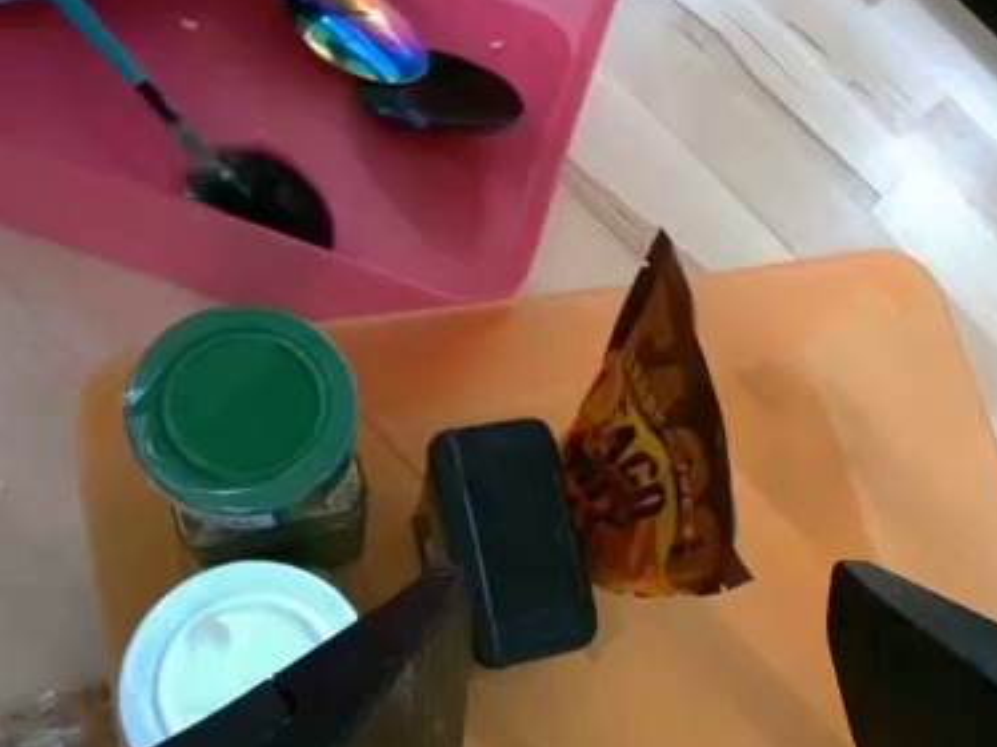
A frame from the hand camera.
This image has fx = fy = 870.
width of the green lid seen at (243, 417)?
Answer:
about 4cm
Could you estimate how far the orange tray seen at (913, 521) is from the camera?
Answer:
about 32cm
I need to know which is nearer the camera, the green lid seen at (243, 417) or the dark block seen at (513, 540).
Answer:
the green lid
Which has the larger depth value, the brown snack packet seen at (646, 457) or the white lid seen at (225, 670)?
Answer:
the brown snack packet
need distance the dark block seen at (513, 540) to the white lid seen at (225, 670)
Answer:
about 7cm
